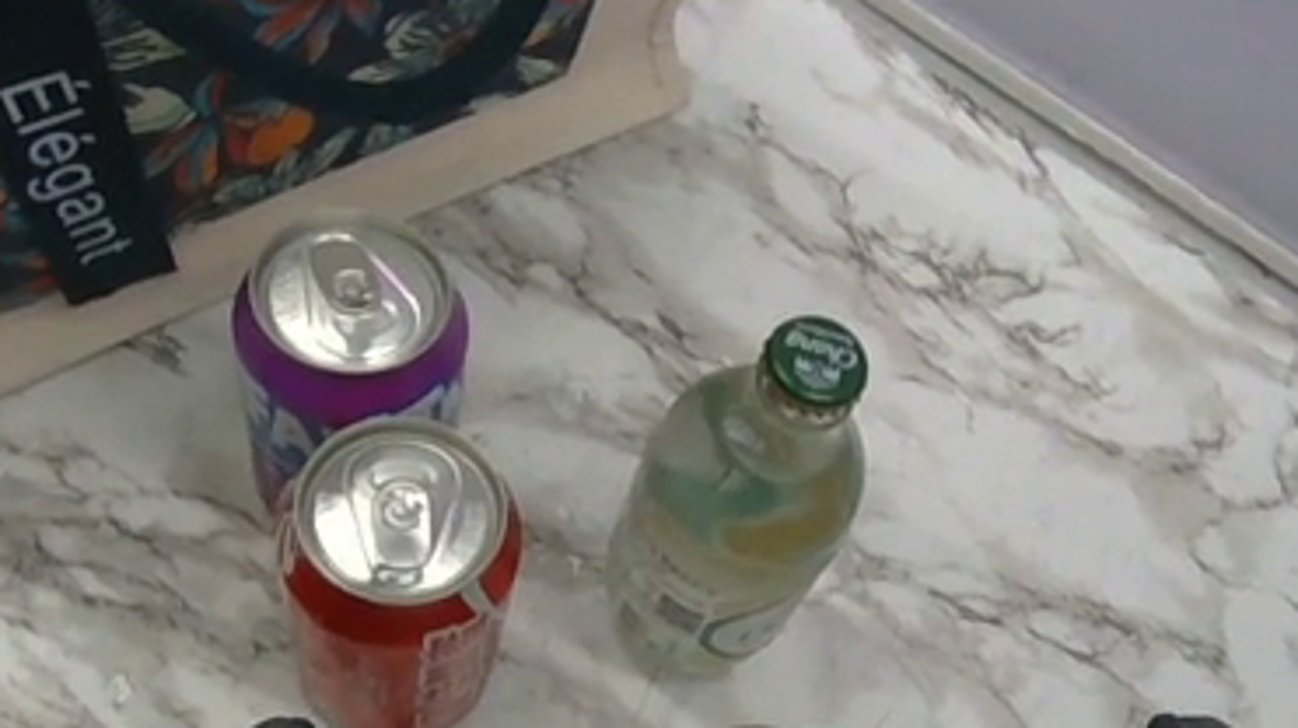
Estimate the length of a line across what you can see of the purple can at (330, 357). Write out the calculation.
Real size ≈ 6.1 cm
Endpoints: (244, 372), (465, 336)
Size in the image = √((465 - 244)² + (372 - 336)²) = 224 px
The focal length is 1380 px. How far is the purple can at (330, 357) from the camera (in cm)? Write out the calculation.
Distance from the camera = focal length · real size / size in the image = 1380 · 6.1 / 224 = 37.6 cm
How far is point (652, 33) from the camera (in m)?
0.555
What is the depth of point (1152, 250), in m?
0.630
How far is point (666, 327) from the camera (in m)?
0.541
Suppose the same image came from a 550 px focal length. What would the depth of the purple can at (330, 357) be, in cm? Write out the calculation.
Distance from the camera = focal length · real size / size in the image = 550 · 6.1 / 224 = 15.0 cm
